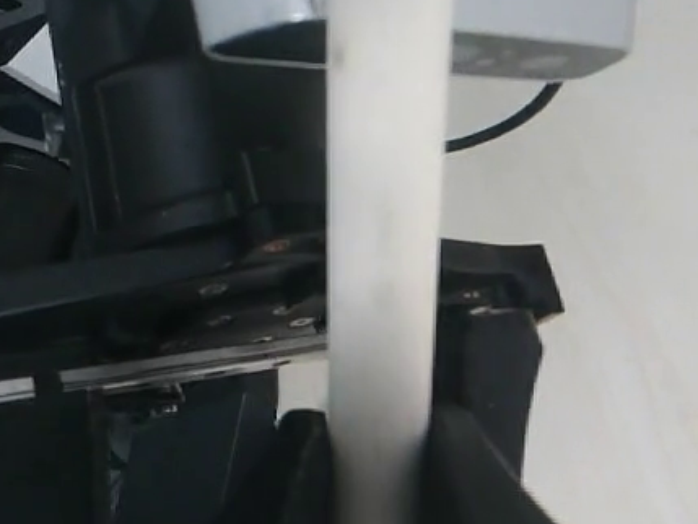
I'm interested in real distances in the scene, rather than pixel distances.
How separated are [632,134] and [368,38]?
1.004 ft

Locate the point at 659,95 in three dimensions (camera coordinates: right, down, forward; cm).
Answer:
(14.2, -7.6, 36.4)

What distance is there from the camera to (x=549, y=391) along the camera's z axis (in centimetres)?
33.7

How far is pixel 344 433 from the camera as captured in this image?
100 mm

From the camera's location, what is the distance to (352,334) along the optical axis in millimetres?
98

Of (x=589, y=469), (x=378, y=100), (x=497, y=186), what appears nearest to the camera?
(x=378, y=100)

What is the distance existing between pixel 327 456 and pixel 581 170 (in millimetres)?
303

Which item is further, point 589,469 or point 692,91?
point 692,91

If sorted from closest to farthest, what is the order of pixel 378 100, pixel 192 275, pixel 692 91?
pixel 378 100
pixel 192 275
pixel 692 91

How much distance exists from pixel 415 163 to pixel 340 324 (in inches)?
0.86

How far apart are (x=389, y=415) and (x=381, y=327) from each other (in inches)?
0.43

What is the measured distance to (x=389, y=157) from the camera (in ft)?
0.301

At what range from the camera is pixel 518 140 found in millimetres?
415

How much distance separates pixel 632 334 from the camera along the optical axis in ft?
1.054

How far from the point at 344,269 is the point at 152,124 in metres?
0.064

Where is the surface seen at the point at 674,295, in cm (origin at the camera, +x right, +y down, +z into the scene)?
(12.9, 1.3, 31.6)

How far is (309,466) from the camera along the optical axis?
9.8cm

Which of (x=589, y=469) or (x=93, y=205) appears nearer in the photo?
(x=93, y=205)

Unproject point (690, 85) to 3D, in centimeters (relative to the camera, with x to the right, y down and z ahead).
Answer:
(15.2, -7.8, 35.4)

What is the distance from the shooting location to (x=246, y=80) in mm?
146

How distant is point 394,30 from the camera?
88mm

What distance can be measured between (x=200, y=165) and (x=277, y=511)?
2.85 inches

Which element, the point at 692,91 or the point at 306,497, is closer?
the point at 306,497
